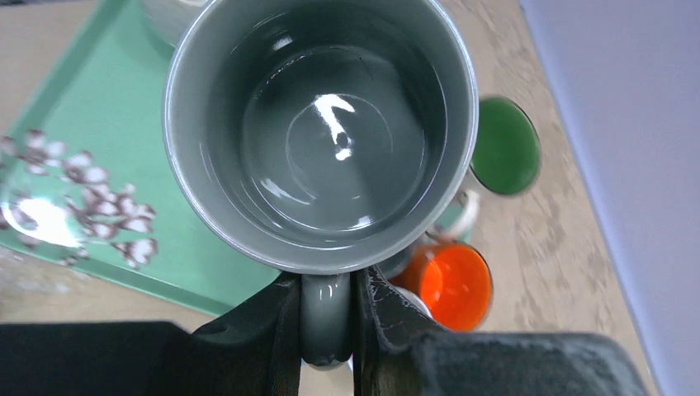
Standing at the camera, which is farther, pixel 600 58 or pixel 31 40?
pixel 600 58

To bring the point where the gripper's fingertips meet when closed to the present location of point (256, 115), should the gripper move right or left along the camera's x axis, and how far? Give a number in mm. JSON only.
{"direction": "left", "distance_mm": 29}

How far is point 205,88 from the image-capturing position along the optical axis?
11.0 centimetres

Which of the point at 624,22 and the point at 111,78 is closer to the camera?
the point at 111,78

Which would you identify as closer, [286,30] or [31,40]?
[286,30]

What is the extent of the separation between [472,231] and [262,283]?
27.2 cm

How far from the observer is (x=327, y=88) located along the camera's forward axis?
13.4cm

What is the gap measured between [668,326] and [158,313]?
2.339 feet

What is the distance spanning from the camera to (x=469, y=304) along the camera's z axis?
0.35m

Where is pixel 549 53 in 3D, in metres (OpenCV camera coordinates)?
(0.308, -0.236, 0.559)

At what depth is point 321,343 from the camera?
0.361 feet

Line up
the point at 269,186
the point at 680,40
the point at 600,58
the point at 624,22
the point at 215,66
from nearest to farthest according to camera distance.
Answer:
the point at 215,66, the point at 269,186, the point at 680,40, the point at 624,22, the point at 600,58

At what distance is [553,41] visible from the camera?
54.9 centimetres

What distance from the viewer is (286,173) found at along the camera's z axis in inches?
5.30

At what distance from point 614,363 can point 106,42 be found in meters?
0.42

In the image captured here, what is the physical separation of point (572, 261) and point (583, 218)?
7.2 centimetres

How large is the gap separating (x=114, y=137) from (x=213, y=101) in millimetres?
267

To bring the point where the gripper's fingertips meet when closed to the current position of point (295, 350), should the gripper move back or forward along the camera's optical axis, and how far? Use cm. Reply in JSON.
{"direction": "back", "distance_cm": 4.0}

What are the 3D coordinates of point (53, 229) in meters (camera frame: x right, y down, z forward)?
(-0.253, 0.024, 0.294)

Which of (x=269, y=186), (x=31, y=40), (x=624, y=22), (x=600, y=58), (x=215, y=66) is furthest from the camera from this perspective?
(x=600, y=58)

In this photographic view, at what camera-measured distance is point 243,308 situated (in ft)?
0.29

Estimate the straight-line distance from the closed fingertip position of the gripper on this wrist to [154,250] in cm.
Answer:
24.6

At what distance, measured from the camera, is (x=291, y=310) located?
10.1 centimetres

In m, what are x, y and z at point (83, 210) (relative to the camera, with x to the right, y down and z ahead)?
(-0.235, 0.008, 0.303)

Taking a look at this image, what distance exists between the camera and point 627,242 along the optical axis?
1.826 ft

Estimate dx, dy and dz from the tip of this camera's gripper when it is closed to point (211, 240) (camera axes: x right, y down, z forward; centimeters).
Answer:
(-13.0, 1.3, 19.1)

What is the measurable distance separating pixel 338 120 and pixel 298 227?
4.3cm
